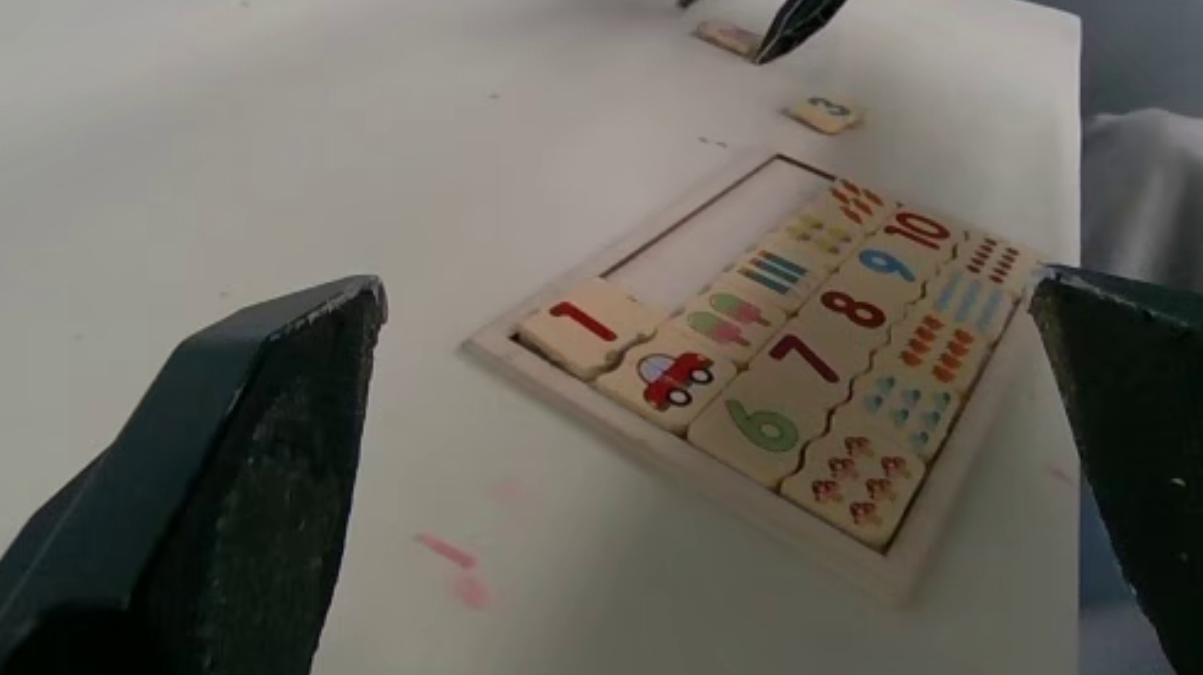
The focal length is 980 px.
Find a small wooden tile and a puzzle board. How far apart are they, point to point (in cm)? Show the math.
Small wooden tile: pixel (583, 332), depth ≈ 28.2 cm
Puzzle board: pixel (806, 339), depth ≈ 29.8 cm
Offset across the image ≈ 6.8 cm
Depth offset = 29.8 - 28.2 = 1.6 cm
Straight-line distance = √(offset across the image² + depth offset²) = √(6.8² + 1.6²) = 7.0 cm
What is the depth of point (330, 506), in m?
0.084
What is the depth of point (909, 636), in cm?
21.4
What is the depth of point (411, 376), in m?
0.259
